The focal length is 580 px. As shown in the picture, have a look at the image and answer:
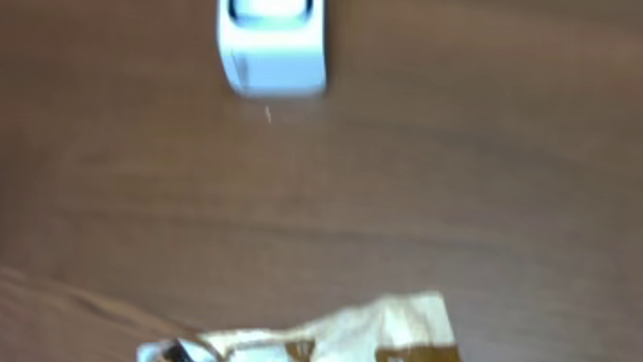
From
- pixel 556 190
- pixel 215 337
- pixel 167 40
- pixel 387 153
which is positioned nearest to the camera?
pixel 215 337

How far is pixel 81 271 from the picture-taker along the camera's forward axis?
48.3 centimetres

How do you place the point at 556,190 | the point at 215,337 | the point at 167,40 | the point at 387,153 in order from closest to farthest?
the point at 215,337, the point at 556,190, the point at 387,153, the point at 167,40

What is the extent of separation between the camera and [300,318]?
441 mm

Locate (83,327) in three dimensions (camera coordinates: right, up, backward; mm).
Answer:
(-184, -114, -460)

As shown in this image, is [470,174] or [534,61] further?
[534,61]

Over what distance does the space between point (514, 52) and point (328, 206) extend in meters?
0.23

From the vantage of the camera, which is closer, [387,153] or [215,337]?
[215,337]

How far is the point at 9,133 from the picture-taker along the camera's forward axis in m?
0.56

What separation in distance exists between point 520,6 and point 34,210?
482 millimetres

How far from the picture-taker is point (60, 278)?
0.48 meters

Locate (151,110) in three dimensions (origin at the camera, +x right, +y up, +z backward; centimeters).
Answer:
(-15.4, 6.4, -55.6)

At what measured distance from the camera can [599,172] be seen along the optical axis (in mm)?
470

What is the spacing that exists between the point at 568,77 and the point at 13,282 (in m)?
0.51

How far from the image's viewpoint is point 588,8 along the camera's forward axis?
0.56 m

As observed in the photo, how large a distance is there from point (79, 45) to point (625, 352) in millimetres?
565

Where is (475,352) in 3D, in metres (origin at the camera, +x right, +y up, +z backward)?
(0.114, -0.126, -0.411)

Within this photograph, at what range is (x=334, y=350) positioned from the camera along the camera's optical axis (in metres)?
0.40

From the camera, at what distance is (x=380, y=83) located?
0.54 m

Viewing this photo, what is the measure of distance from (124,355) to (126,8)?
35.9 centimetres

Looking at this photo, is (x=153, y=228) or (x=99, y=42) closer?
(x=153, y=228)

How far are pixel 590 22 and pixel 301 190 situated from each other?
1.053 feet

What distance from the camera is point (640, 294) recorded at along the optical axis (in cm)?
41.5
